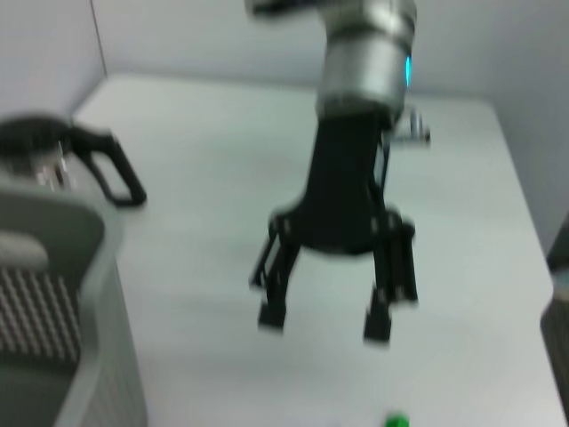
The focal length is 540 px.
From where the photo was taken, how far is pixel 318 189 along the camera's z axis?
329 millimetres

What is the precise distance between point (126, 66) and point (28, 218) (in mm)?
593

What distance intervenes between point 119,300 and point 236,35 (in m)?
0.593

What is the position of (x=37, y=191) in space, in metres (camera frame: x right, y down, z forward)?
(-0.140, -0.015, 0.317)

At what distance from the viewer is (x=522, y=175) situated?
0.899m

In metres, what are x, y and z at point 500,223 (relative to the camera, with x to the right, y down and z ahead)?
(0.246, 0.007, 0.603)

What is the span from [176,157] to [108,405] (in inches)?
17.20

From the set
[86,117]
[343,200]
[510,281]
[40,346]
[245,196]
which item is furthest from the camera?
[86,117]

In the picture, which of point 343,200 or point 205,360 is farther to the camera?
point 205,360

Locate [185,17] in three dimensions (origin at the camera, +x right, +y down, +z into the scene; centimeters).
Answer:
(-13.6, -29.3, 79.8)

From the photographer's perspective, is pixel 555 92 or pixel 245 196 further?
pixel 555 92

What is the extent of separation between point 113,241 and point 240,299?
23.3 centimetres

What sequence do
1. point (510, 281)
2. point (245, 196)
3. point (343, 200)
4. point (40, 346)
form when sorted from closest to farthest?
point (343, 200), point (40, 346), point (510, 281), point (245, 196)

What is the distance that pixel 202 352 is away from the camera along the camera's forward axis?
1.501 feet

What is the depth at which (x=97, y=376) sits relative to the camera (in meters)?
0.259

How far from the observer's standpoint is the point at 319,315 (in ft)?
1.610

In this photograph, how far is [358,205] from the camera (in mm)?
315

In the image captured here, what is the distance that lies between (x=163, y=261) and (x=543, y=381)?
35.6 cm

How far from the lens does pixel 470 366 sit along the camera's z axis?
45.2cm

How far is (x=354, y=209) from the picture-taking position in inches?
12.40

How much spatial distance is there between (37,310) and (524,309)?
0.414 m

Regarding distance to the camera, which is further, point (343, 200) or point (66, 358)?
point (66, 358)

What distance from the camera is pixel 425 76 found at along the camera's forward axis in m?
0.812
